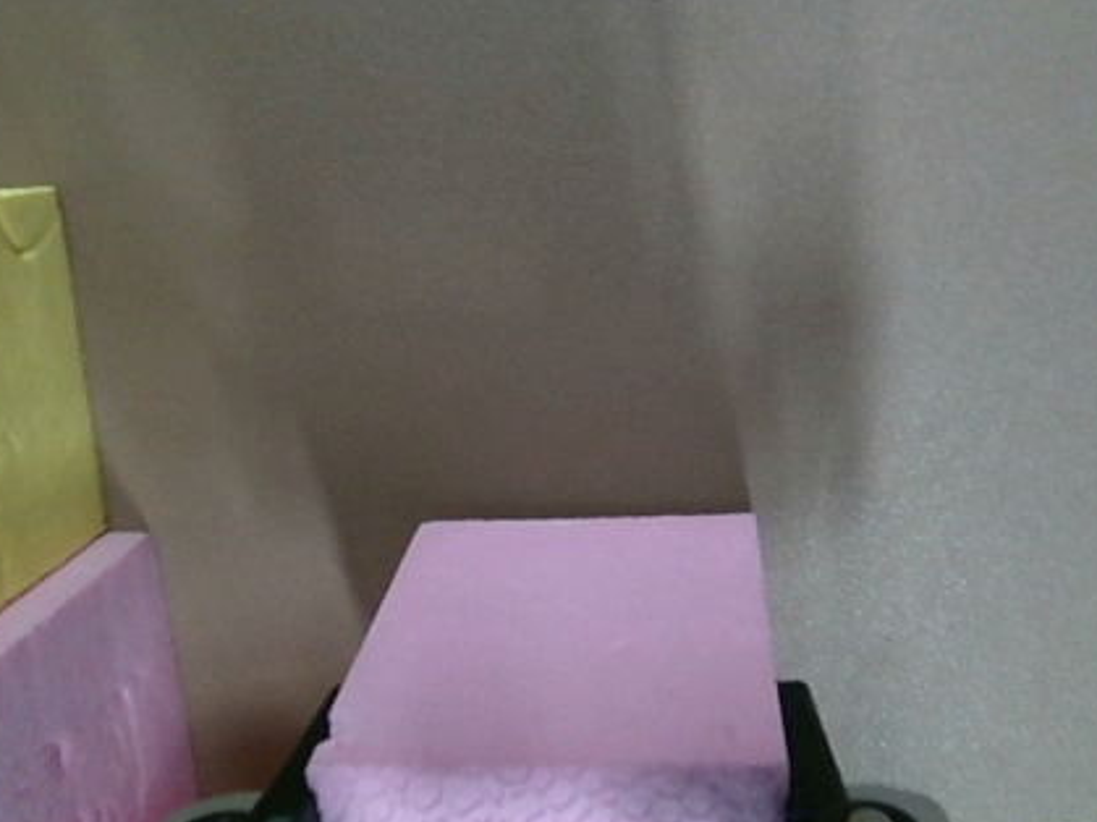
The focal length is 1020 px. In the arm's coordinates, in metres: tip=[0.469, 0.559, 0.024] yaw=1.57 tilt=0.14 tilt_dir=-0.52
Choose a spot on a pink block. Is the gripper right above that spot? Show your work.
Pink block: pixel (569, 726)
Where the gripper would land: (570, 721)
Gap right in the image ~ 0.005 m
Gap up in the image ~ 0.023 m
Image right, in the arm's axes = (cos(yaw), sin(yaw)) = (cos(1.57), sin(1.57)) = (0.001, 1.000)
Image up, in the arm's axes = (-sin(yaw), cos(yaw)) = (-1.000, 0.001)
Move = gap right * image right + gap up * image up = 0.005 * (0.001, 1.000) + 0.023 * (-1.000, 0.001) = (-0.023, 0.005) m
Target = tip + move = (0.469, 0.559) + (-0.023, 0.005) = (0.446, 0.564) m
Distance to move = sqrt((-0.023)**2 + 0.005**2) = 0.024 m
Lined up (within 0.02 m)? 0.024 >= 0.02, so no
